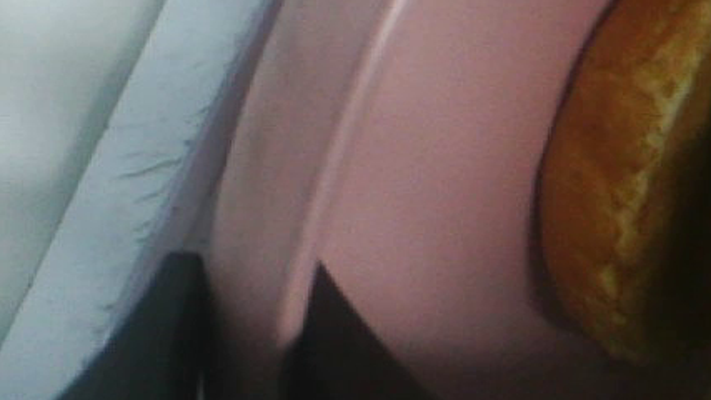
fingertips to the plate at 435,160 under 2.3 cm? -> Nope.
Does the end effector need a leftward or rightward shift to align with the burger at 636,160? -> Right, no doubt.
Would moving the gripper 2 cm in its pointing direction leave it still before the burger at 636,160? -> Yep.
